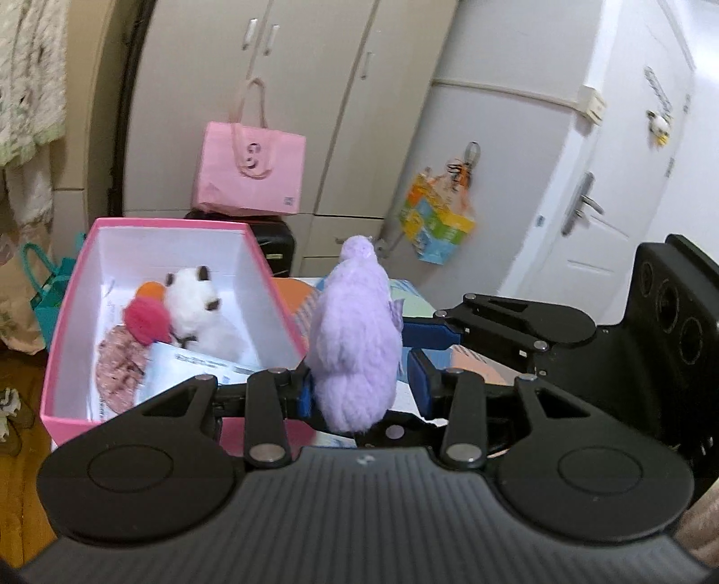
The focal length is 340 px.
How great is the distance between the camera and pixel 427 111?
48.56 inches

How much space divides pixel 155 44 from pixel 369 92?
29.23 inches

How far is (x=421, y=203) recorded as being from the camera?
109.5 cm

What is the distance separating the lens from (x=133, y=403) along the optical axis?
0.23m

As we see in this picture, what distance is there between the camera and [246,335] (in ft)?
1.26

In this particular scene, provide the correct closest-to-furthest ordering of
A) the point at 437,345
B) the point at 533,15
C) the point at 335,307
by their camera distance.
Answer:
1. the point at 335,307
2. the point at 437,345
3. the point at 533,15

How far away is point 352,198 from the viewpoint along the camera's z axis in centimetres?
129.1

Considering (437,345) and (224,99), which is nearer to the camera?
(437,345)

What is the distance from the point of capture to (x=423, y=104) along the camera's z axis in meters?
1.20

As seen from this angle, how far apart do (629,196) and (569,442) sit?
1.39 m

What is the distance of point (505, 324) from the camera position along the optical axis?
0.580 feet

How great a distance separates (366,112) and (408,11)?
0.44m

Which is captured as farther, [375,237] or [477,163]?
[375,237]

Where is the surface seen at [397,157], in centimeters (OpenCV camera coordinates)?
(13.8, -48.0, 128.6)

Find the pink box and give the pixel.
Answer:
[72,288]

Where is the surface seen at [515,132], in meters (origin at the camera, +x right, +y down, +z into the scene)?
(0.463, -0.440, 0.878)

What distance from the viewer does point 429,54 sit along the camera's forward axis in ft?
3.51

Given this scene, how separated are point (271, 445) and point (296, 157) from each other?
1009 mm
